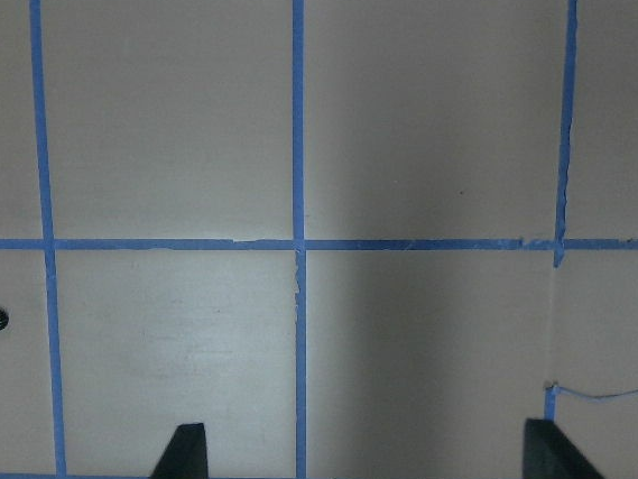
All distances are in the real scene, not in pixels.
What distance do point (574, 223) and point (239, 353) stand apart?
340mm

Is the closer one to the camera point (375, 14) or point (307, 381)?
point (375, 14)

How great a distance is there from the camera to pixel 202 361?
506mm

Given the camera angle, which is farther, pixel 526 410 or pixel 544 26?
pixel 526 410

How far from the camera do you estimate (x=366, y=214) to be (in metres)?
0.486

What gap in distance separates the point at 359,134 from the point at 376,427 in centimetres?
28.4

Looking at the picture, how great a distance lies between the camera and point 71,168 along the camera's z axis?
0.490 metres

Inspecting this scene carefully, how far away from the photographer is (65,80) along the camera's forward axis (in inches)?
18.94

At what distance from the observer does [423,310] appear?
1.620 feet

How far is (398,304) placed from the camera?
0.494 m

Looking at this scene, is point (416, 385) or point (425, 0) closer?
point (425, 0)

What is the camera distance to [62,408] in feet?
1.689

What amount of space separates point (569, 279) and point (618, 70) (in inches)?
7.69

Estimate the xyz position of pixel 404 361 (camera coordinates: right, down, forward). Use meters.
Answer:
(0.082, 0.118, 0.500)

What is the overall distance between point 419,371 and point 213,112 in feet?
1.029

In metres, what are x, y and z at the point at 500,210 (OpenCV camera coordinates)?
(0.169, -0.027, 0.482)

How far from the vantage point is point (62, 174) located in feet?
1.609

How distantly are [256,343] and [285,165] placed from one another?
17.4 centimetres

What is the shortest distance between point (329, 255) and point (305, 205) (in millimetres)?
52

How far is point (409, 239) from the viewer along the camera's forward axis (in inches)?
19.18

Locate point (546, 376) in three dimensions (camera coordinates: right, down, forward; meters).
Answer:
(0.219, 0.132, 0.497)
